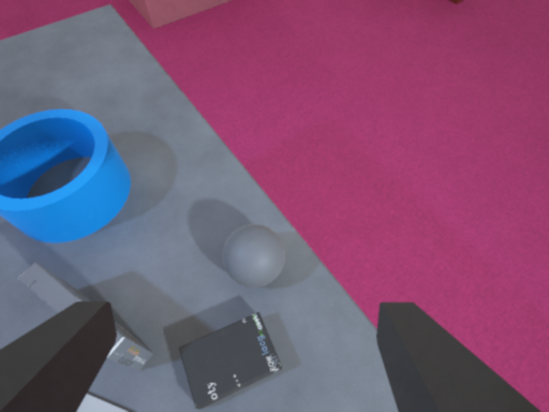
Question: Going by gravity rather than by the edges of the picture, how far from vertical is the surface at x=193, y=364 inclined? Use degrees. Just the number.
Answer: 90

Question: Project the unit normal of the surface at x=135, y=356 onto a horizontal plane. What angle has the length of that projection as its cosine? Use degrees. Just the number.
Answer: 0

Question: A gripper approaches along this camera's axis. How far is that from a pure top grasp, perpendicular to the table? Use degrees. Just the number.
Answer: 32

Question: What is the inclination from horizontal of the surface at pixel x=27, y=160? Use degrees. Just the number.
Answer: 90

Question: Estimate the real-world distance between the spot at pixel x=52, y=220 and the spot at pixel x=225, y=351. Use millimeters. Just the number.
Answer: 151

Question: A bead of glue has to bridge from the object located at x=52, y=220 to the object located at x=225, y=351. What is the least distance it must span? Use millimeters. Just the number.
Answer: 120

